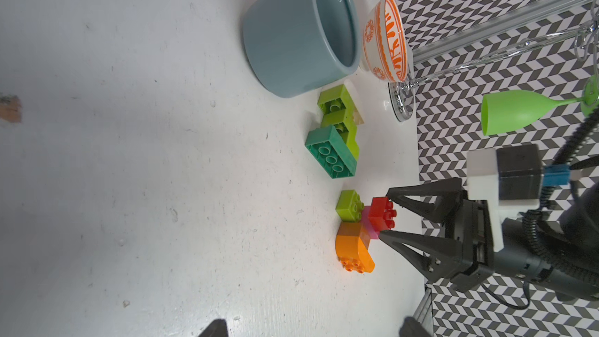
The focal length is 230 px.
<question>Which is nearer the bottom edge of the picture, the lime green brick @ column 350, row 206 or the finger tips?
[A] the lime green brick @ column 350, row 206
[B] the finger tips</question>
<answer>[B] the finger tips</answer>
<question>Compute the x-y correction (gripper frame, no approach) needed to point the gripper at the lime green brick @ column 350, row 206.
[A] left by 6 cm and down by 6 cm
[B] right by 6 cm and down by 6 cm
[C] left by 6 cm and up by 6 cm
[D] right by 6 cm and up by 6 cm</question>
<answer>[B] right by 6 cm and down by 6 cm</answer>
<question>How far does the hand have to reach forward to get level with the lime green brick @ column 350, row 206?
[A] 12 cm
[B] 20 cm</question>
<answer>[B] 20 cm</answer>
